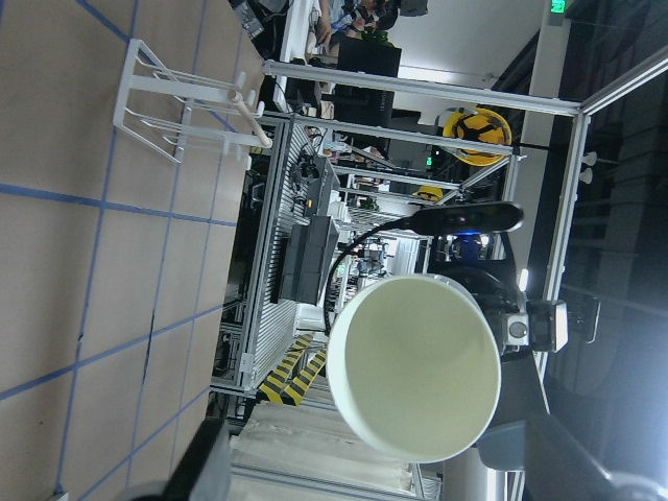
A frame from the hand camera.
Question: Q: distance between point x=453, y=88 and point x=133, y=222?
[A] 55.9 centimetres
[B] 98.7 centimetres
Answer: B

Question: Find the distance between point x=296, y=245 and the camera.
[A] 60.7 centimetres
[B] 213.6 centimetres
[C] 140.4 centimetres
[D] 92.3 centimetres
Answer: B

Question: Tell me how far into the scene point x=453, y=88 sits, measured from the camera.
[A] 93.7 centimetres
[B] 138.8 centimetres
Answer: B

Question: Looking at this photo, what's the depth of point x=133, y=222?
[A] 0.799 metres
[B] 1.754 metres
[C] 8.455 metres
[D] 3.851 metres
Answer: A

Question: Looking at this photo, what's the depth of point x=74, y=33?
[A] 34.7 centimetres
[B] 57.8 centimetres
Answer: B

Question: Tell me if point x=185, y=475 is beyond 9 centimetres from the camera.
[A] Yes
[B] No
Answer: A

